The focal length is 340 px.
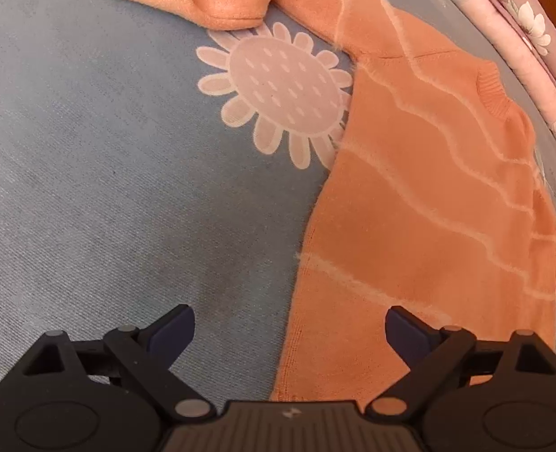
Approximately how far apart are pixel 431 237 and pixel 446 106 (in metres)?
0.16

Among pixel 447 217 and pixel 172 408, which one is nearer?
pixel 172 408

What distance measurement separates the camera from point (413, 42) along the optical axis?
0.30 m

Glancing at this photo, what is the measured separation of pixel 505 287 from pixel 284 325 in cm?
25.5

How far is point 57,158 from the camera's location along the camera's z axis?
143 millimetres

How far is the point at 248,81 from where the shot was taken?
20.6cm

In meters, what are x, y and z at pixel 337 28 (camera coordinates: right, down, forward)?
(0.047, -0.163, 0.244)

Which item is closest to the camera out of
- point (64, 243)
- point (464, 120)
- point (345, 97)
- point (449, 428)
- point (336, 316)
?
point (449, 428)

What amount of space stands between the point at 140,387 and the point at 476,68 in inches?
18.49

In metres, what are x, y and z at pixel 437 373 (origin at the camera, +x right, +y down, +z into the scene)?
(0.038, 0.035, 0.070)

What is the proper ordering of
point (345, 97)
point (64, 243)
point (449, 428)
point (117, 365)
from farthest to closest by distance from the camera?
1. point (345, 97)
2. point (64, 243)
3. point (117, 365)
4. point (449, 428)

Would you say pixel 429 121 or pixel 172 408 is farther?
pixel 429 121

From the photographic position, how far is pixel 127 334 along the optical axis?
9.1 centimetres

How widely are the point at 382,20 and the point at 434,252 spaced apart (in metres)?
0.22

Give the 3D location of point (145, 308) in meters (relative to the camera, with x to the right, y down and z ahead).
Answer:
(-0.063, 0.038, 0.149)

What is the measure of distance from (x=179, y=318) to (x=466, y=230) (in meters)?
0.26

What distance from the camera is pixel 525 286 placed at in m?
0.32

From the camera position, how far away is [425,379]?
0.224ft

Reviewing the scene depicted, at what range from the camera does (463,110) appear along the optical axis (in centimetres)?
32.5

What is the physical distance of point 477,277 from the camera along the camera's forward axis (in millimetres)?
265

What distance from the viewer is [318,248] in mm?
196

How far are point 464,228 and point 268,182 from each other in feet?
0.62

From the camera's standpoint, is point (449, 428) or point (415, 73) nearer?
point (449, 428)
